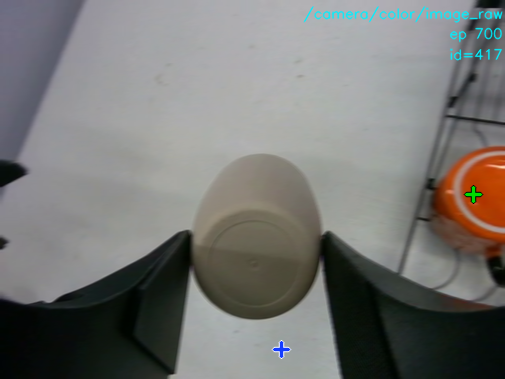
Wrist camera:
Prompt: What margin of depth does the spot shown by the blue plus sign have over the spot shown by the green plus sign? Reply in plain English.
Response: Seen from the camera, the spot shown by the blue plus sign lies further off than the spot shown by the green plus sign by about 5.1 inches.

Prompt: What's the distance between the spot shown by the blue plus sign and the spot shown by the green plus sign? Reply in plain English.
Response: distance from the spot shown by the blue plus sign to the spot shown by the green plus sign is roughly 10.9 inches

